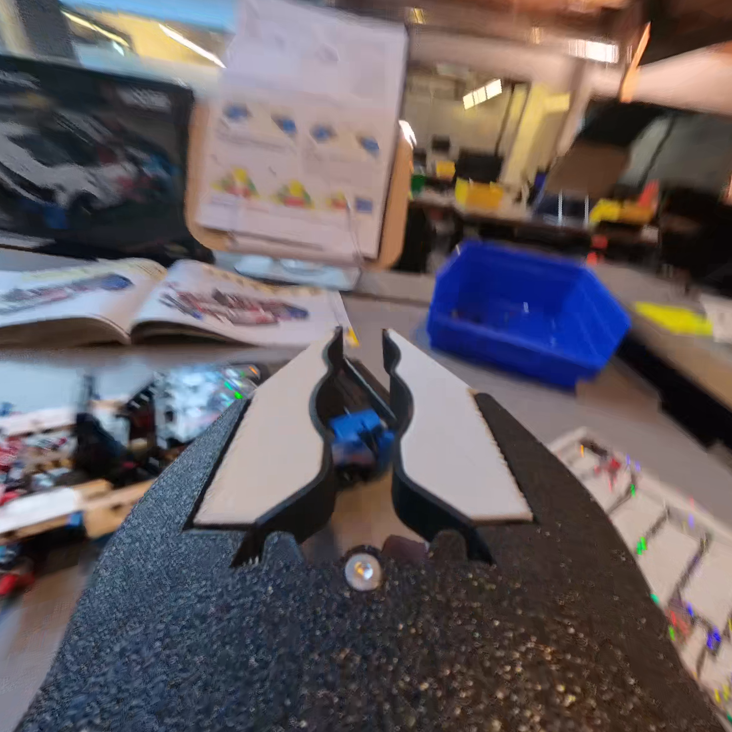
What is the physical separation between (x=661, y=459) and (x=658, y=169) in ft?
21.60

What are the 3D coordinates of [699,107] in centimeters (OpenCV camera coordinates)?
(494.3, -383.5, 476.8)

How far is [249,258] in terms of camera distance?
25.60 inches

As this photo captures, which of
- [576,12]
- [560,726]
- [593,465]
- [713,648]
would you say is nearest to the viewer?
[560,726]

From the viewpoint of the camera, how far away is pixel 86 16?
194.63 inches

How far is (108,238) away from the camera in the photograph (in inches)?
23.08

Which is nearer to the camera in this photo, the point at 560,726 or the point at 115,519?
the point at 560,726

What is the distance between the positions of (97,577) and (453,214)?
207.6cm

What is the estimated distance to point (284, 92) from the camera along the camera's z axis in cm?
50.3

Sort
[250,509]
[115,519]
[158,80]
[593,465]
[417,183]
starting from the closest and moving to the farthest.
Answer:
[250,509]
[115,519]
[593,465]
[158,80]
[417,183]

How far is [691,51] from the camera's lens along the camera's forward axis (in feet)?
13.62

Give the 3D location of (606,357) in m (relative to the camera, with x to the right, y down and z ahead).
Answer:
(0.266, -0.010, 0.356)

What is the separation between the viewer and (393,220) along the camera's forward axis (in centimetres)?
53.4

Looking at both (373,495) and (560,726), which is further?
(373,495)

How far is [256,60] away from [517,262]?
54.2 cm

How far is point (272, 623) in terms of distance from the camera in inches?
1.81

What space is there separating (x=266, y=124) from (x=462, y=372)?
480mm

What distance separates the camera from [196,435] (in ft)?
0.59

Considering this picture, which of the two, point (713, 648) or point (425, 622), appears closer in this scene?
point (425, 622)

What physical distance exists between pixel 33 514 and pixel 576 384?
0.48 m

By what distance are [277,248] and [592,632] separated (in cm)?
52.8

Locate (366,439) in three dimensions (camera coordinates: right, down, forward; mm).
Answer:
(0, 54, 239)

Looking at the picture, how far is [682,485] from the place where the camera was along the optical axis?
0.29 m
